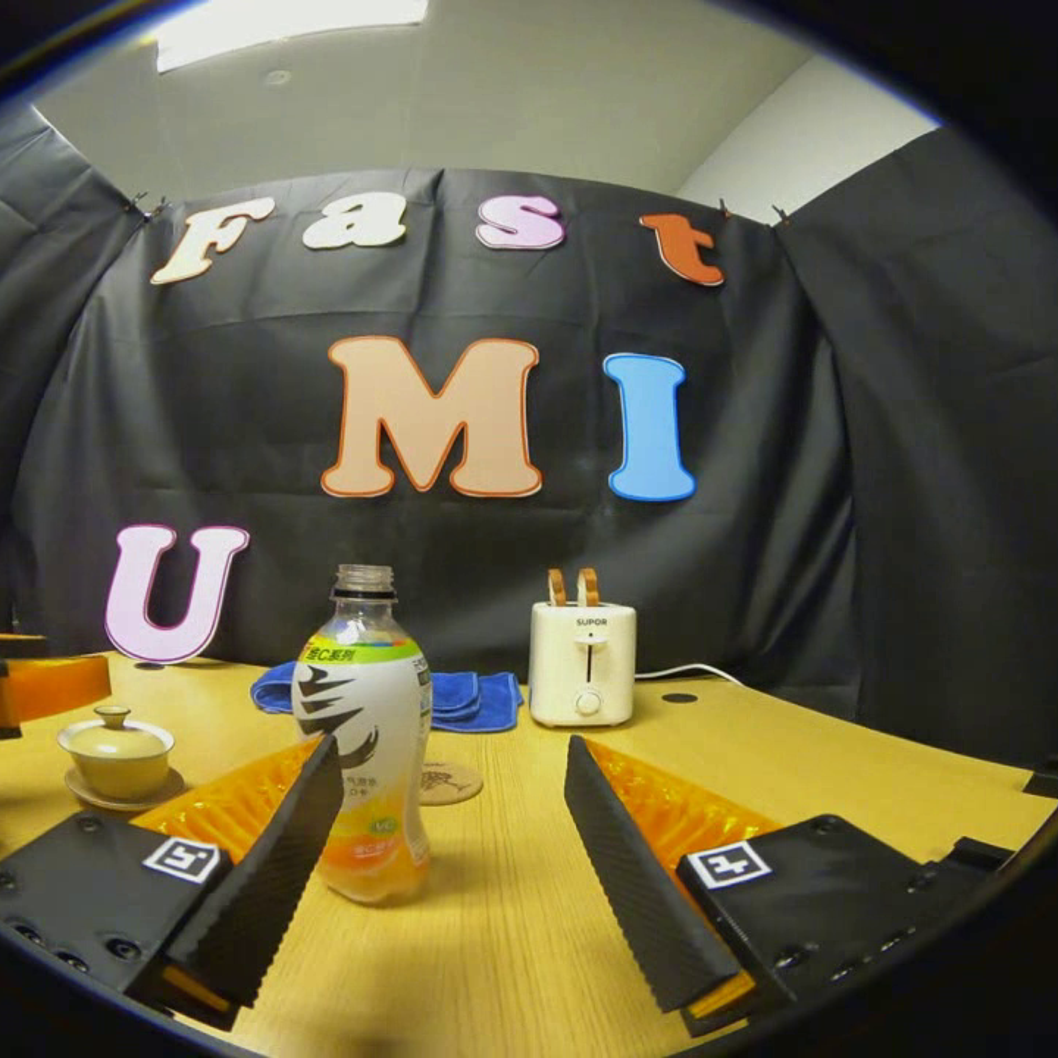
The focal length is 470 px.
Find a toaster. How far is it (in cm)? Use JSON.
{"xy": [582, 661], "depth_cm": 51.6}
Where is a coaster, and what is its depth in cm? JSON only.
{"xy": [450, 781], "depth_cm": 36.3}
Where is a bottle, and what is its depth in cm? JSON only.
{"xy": [368, 735], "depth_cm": 16.9}
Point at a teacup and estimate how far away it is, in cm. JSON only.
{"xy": [116, 750], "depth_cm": 19.5}
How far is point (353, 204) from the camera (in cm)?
88.7
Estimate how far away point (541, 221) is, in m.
0.89
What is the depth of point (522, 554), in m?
0.77
